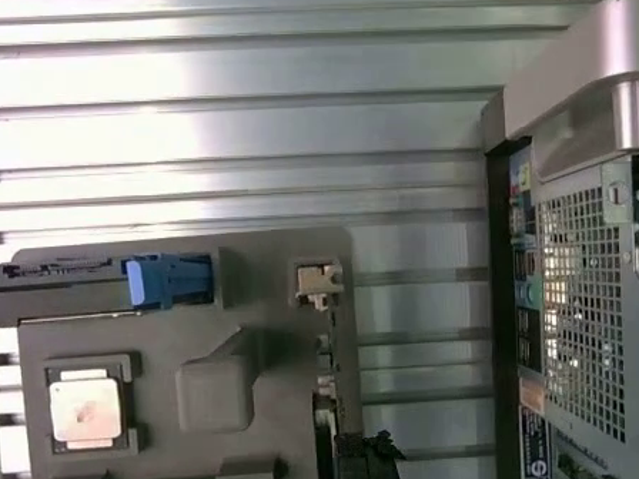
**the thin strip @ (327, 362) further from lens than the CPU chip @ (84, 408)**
no

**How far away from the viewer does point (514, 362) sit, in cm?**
about 34.9 centimetres

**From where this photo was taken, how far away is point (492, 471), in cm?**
about 36.3 centimetres

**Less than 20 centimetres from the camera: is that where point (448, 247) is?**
no

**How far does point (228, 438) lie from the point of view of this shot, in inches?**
about 14.2 inches

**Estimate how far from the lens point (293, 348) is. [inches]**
about 14.3 inches

